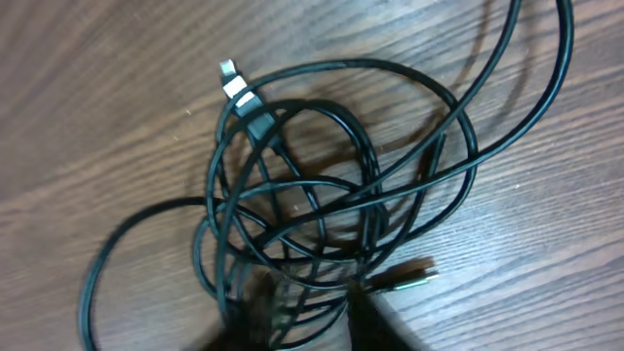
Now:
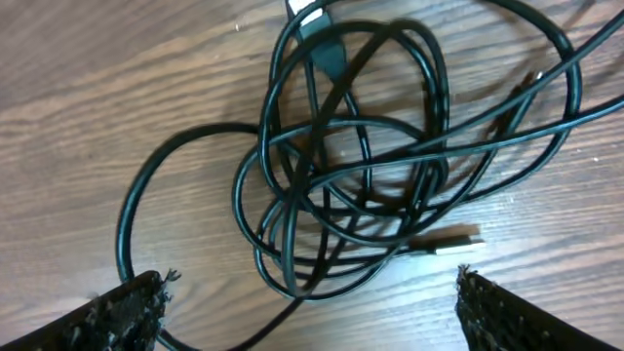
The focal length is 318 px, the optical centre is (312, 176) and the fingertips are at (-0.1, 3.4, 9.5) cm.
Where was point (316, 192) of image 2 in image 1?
[274, 246]
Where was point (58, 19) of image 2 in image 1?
[42, 121]
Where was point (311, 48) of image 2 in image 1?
[245, 125]
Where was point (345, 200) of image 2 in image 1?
[301, 250]
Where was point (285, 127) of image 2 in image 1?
[238, 192]
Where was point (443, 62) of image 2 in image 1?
[359, 123]
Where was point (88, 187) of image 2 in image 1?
[76, 264]
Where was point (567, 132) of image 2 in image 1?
[474, 169]
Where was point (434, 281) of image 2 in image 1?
[404, 316]
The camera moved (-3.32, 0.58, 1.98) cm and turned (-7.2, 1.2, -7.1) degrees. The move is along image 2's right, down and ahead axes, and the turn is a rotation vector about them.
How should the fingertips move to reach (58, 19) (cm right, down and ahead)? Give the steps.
Same point in image 1: (42, 121)
Lens distortion: small, but the point shifts too little to triangulate reliably
Depth by eye ≈ 17.9 cm
Right of the camera ≈ -14.5 cm
Down from the camera ≈ -9.0 cm
Offset = (right, down, depth) - fingertips = (-14.5, -9.0, 17.9) - (-0.1, 3.4, 9.5) = (-14.4, -12.4, 8.4) cm
If I closed now, would that point be between the fingertips? no
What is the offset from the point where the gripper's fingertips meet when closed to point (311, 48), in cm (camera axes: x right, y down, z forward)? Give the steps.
Same point in image 1: (245, 125)
Lens distortion: small
Corrected for the turn = (245, 125) rotated by (7.2, -1.2, 7.1) degrees = (245, 74)
Parallax in x = 245 - 311 = -66 px
Pixels from centre = 245 - 312 = -67 px
Depth = (focal length × move right - pixels from centre × move ahead) / parallax = (318 × (-3.32) - (-67) × 1.98) / (-66) = (-1055.76 - (-132.66)) / (-66) = -923.1 / (-66) = 14.0 cm
Right of the camera = (x - centre x) × depth / focal length = (311 - 312) × 14.0 / 318 = 0.0 cm
Down from the camera = (y - centre y) × depth / focal length = (48 - 176) × 14.0 / 318 = -5.6 cm
Offset = (right, down, depth) - fingertips = (0.0, -5.6, 14.0) - (-0.1, 3.4, 9.5) = (0.1, -9.0, 4.5) cm
If I closed now, would that point be between the fingertips? no
